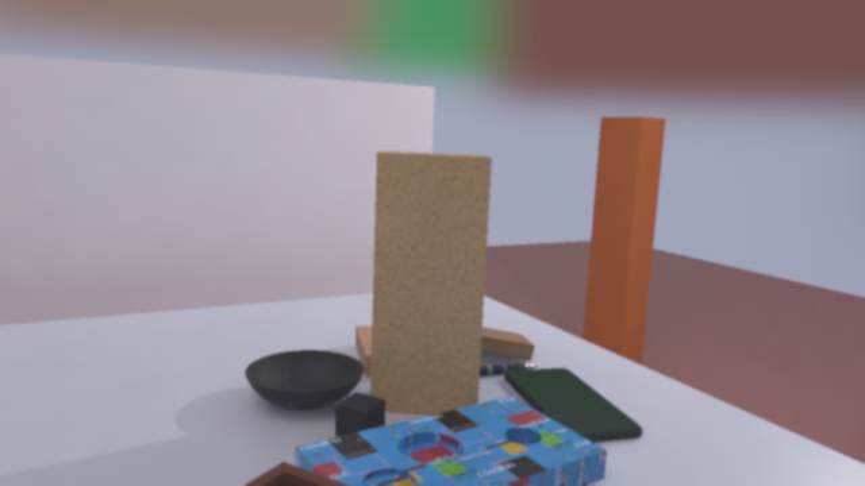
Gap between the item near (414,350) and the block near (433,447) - 0.017 metres
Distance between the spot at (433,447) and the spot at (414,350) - 0.102 metres
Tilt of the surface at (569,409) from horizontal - 0°
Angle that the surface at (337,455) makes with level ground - 0°
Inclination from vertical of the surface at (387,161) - 0°
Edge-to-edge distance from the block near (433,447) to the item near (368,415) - 0.017 metres
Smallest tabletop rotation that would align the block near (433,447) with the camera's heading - 57°
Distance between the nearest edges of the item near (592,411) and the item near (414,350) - 0.046 metres
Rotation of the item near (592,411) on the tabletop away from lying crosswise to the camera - 75°
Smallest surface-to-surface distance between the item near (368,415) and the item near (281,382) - 0.015 metres
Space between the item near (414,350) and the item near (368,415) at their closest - 0.027 metres
